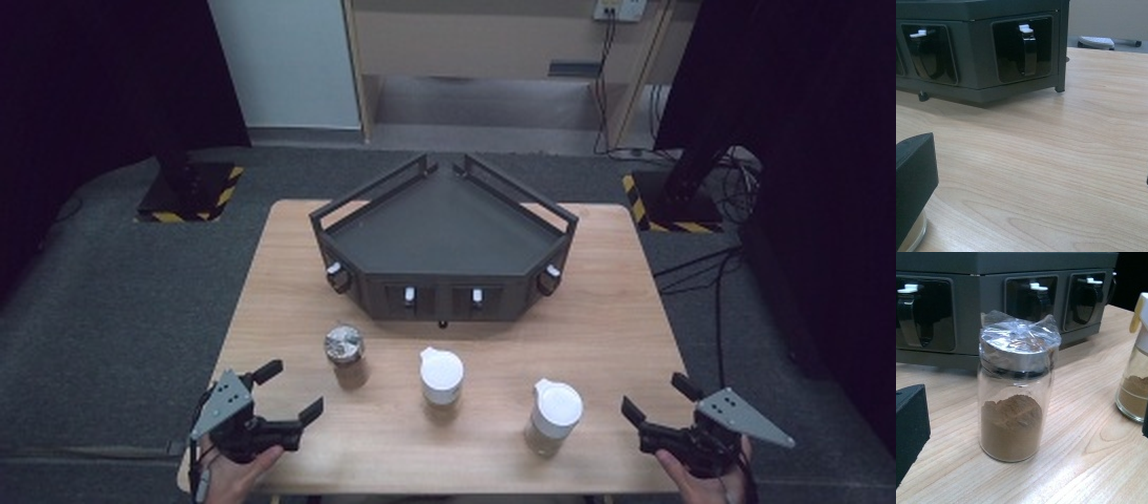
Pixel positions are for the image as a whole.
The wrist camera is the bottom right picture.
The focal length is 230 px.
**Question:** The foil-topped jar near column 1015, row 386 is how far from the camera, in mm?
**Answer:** Its depth is about 161 mm.

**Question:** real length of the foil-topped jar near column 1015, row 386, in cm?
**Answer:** 12.1 cm.

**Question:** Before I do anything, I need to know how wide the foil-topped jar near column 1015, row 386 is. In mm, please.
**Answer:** That'd be about 56 mm.

